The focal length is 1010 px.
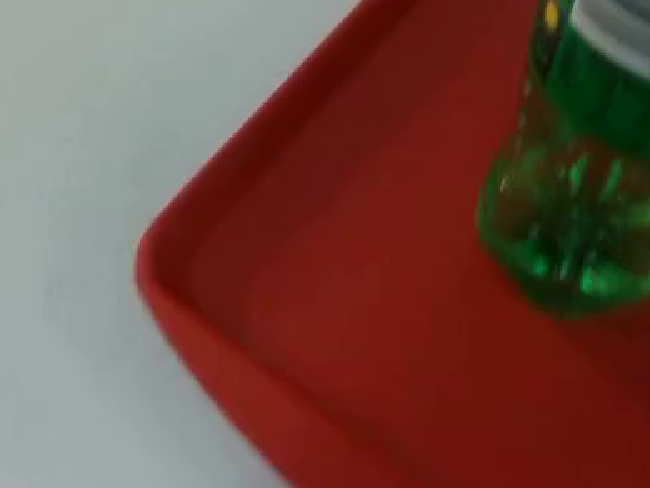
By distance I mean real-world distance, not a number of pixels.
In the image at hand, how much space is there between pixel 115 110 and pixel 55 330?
85 millimetres

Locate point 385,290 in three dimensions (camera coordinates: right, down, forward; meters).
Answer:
(0.019, 0.014, 0.314)

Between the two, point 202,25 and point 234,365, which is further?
point 202,25

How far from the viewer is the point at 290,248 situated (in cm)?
32.2

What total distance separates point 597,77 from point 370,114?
13.7 cm

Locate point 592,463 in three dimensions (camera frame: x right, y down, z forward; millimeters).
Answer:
(75, 62, 288)

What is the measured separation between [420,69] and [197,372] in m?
0.134

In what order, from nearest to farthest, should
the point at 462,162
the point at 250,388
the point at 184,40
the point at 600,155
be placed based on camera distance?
the point at 600,155
the point at 250,388
the point at 462,162
the point at 184,40

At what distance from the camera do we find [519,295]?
313mm

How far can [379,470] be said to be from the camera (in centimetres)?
28.2

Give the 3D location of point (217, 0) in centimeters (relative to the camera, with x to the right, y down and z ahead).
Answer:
(-3.9, -8.8, 37.7)

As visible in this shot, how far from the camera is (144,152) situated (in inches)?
13.58

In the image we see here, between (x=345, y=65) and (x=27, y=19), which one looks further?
(x=27, y=19)

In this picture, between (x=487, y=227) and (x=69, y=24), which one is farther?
(x=69, y=24)

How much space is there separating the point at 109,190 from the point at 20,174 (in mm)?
32

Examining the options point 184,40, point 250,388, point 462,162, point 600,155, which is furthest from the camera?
point 184,40

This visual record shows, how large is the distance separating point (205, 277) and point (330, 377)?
0.168 feet

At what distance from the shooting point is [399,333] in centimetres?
30.7

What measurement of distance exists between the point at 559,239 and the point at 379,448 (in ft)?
0.251

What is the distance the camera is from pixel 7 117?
353 millimetres

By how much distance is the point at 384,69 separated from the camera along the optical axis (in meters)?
0.354

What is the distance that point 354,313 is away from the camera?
31.1 centimetres

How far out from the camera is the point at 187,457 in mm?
293
